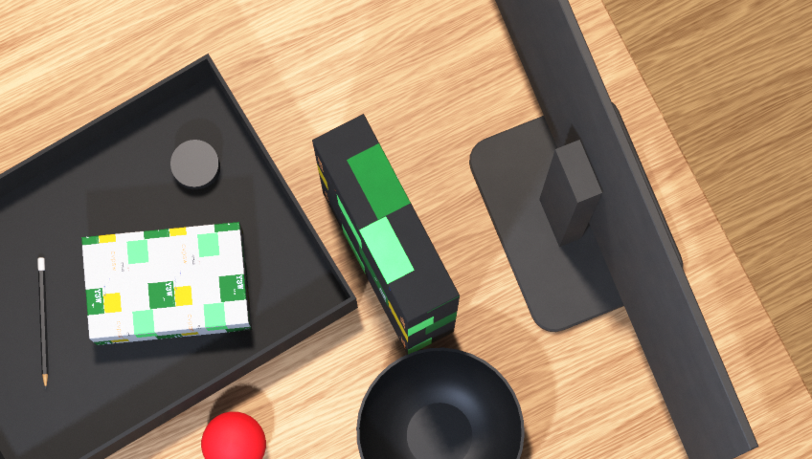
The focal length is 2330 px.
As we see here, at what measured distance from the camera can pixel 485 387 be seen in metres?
2.409

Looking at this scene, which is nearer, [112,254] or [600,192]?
[600,192]

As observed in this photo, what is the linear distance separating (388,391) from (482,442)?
112 millimetres

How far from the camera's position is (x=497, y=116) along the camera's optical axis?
97.68 inches

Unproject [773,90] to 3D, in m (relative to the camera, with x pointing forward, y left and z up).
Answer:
(3.403, -0.537, 0.204)

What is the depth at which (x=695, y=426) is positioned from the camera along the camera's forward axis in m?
2.194

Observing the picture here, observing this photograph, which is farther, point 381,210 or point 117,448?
point 117,448

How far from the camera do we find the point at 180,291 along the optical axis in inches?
93.99

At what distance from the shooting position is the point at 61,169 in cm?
246.9

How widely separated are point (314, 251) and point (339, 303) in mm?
61

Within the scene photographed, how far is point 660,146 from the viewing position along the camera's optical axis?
2475 mm

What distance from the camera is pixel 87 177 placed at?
8.096 feet

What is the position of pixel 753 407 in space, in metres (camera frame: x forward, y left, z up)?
(2.430, -0.362, -0.186)

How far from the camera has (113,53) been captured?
2493mm

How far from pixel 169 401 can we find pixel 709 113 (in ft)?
4.067

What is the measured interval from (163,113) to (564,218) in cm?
46.0
